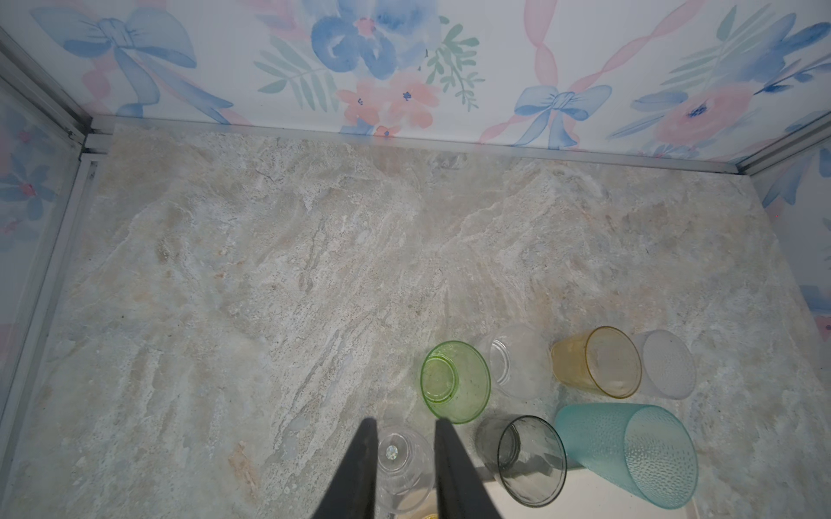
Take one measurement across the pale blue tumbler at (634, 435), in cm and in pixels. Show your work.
True span ≈ 8.1 cm
Edges: (610, 481), (651, 405)
Span in pixels = √((651 - 610)² + (481 - 405)²) = 86 px
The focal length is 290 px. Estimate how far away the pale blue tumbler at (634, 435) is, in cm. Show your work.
Distance from the camera = focal length · true span / span in pixels = 290 · 8.1 / 86 = 27.3 cm
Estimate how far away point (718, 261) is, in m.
0.502
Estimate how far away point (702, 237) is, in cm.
51.2
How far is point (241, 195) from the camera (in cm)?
38.3
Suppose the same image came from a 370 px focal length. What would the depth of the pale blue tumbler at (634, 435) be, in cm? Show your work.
Distance from the camera = focal length · true span / span in pixels = 370 · 8.1 / 86 = 34.8 cm
